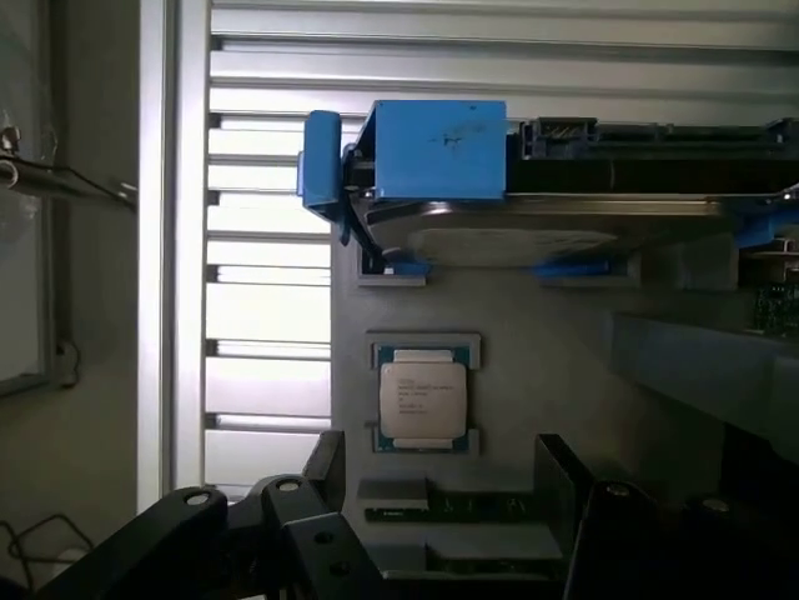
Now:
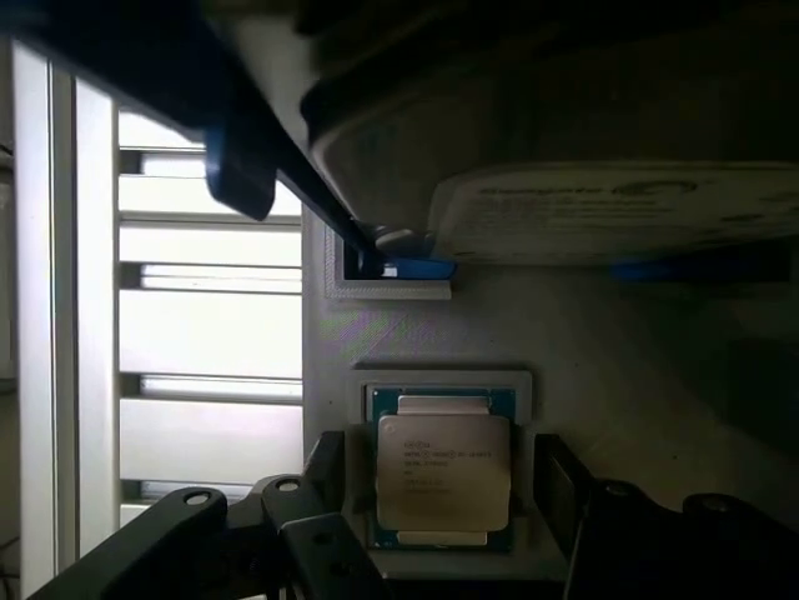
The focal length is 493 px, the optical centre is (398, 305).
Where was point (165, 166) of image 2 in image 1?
[237, 200]
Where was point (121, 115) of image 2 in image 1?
[210, 166]
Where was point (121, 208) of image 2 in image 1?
[208, 228]
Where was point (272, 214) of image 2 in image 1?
[310, 232]
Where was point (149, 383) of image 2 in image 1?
[223, 347]
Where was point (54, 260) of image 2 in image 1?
[162, 263]
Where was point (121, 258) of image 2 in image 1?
[208, 261]
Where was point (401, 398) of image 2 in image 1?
[396, 351]
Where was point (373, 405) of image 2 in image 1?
[378, 357]
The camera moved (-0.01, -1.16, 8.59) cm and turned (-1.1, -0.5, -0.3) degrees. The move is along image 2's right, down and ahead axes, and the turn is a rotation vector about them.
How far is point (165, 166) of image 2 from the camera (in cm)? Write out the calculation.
In image 1: (237, 200)
Lens distortion: small
Without the rotation = (237, 200) rotated by (1.1, 0.5, 0.3) degrees = (242, 190)
Shift in x = 242 - 165 = 77 px
Pixels from centre = 242 - 398 = -156 px
Depth = (focal length * move right - pixels from centre * move ahead) / shift = (493 * (-0.01) - (-156) * 8.59) / 77 = (-4.93 - (-1340.04)) / 77 = 1335.11 / 77 = 17.3 cm
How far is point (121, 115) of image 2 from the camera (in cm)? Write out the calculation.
In image 1: (210, 166)
Lens distortion: small
Without the rotation = (210, 166) rotated by (1.1, 0.5, 0.3) degrees = (215, 155)
Shift in x = 215 - 121 = 94 px
Pixels from centre = 215 - 398 = -183 px
Depth = (focal length * move right - pixels from centre * move ahead) / shift = (493 * (-0.01) - (-183) * 8.59) / 94 = (-4.93 - (-1571.97)) / 94 = 1567.04 / 94 = 16.7 cm
